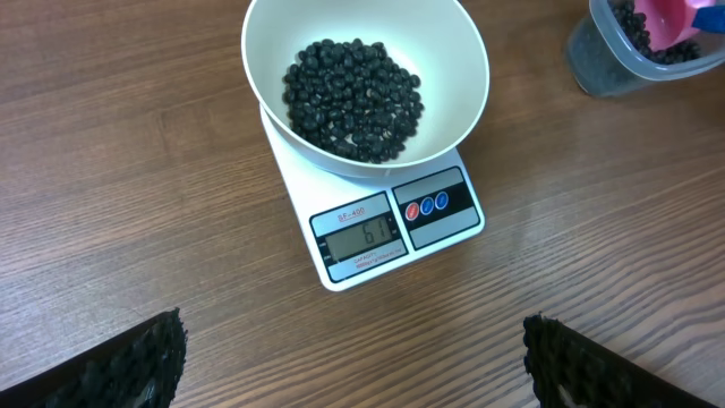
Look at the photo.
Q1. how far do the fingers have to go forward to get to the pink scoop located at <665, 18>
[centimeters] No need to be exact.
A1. Around 33 cm to go.

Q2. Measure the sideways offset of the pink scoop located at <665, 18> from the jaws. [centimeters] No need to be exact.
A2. About 29 cm to the right, I think.

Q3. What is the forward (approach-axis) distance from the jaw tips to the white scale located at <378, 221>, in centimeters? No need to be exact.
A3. About 19 cm along the axis.

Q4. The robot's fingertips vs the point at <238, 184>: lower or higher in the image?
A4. In the image, the robot's fingertips appear lower than the point at <238, 184>.

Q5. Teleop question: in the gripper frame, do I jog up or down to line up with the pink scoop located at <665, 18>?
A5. In the gripper frame, pointing straight at the pink scoop located at <665, 18> requires the gripper to move up.

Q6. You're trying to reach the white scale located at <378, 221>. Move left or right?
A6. Right, judging by the image.

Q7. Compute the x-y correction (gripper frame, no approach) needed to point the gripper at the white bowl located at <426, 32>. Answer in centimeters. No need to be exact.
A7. To line the gripper up with the white bowl located at <426, 32> in its own frame, it should move 5 cm to the right and 7 cm up.

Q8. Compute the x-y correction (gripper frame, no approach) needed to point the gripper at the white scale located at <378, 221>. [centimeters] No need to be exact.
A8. The gripper should go 1 cm to the right and 7 cm down.

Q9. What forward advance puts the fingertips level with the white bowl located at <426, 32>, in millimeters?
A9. Estimated 258 mm.

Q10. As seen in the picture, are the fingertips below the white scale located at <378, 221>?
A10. Yes.

